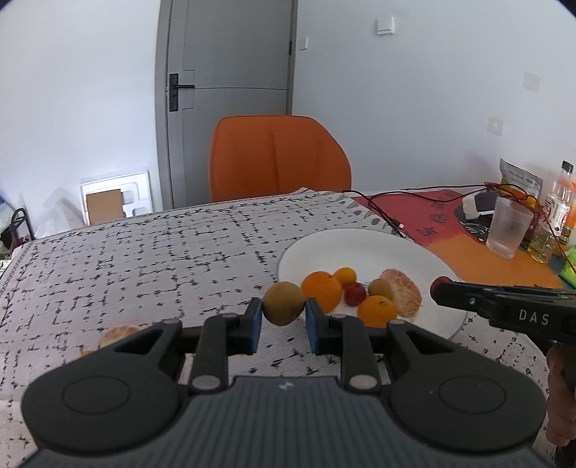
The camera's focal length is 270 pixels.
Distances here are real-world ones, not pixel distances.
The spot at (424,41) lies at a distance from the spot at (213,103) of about 1.2 meters.
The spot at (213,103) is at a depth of 1.4 meters.
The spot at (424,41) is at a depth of 0.7 meters.
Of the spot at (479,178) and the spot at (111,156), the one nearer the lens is the spot at (479,178).
